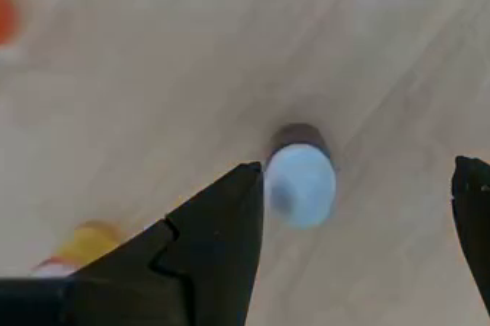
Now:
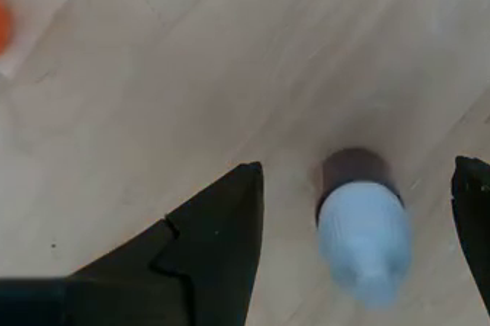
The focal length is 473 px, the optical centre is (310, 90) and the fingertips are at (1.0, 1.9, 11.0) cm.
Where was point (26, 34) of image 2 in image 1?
[29, 26]
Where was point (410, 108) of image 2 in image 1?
[344, 93]
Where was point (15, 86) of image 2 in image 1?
[16, 71]
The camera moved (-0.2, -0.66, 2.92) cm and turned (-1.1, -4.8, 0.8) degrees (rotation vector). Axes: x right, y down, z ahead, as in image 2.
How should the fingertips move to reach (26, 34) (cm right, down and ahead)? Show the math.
In image 1: (29, 26)
Lens distortion: small
With the camera's turn undone = (29, 26) rotated by (1.1, 4.8, -0.8) degrees = (79, 23)
Shift in x = 79 - 26 = 53 px
Pixels from centre = 79 - 310 = -231 px
Depth = (focal length * move right - pixels from centre * move ahead) / shift = (473 * (-0.2) - (-231) * 2.92) / 53 = (-94.6 - (-674.52)) / 53 = 579.92 / 53 = 10.9 cm
Right of the camera = (x - centre x) * depth / focal length = (26 - 310) * 10.9 / 473 = -6.5 cm
Down from the camera = (y - centre y) * depth / focal length = (34 - 90) * 10.9 / 473 = -1.3 cm
Offset = (right, down, depth) - fingertips = (-6.5, -1.3, 10.9) - (1.0, 1.9, 11.0) = (-7.5, -3.2, -0.1) cm
Between the fingers? no
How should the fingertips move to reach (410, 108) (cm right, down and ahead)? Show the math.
In image 1: (344, 93)
Lens distortion: small
With the camera's turn undone = (344, 93) rotated by (1.1, 4.8, -0.8) degrees = (384, 83)
Shift in x = 384 - 410 = -26 px
Pixels from centre = 384 - 310 = 74 px
Depth = (focal length * move right - pixels from centre * move ahead) / shift = (473 * (-0.2) - 74 * 2.92) / (-26) = (-94.6 - 216.08) / (-26) = -310.68 / (-26) = 11.9 cm
Right of the camera = (x - centre x) * depth / focal length = (410 - 310) * 11.9 / 473 = 2.5 cm
Down from the camera = (y - centre y) * depth / focal length = (108 - 90) * 11.9 / 473 = 0.5 cm
Offset = (right, down, depth) - fingertips = (2.5, 0.5, 11.9) - (1.0, 1.9, 11.0) = (1.5, -1.4, 0.9) cm
Between the fingers? maybe
